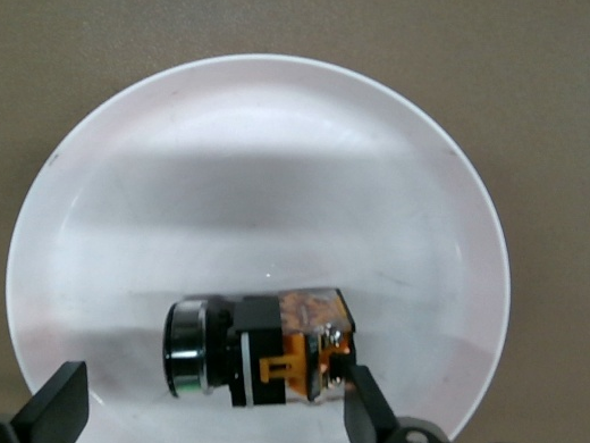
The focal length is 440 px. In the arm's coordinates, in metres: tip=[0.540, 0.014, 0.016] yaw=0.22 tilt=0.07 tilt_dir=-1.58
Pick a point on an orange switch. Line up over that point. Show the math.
Orange switch: pixel (258, 348)
Where the gripper would land: (220, 375)
Offset right in the picture ≈ 0.014 m
Offset up in the picture ≈ 0.017 m
Picture right, in the arm's axes = (cos(yaw), sin(yaw)) = (cos(0.22), sin(0.22)) = (0.976, 0.218)
Picture up, in the arm's axes = (-sin(yaw), cos(yaw)) = (-0.218, 0.976)
Move = offset right × picture right + offset up × picture up = 0.014 × (0.976, 0.218) + 0.017 × (-0.218, 0.976) = (0.010, 0.020) m
Goal = tip + move = (0.540, 0.014) + (0.010, 0.020) = (0.550, 0.034) m
Distance to move = √(0.010² + 0.020²) = 0.022 m
Already lined up (within 0.02 m)? 0.022 ≥ 0.02, so no
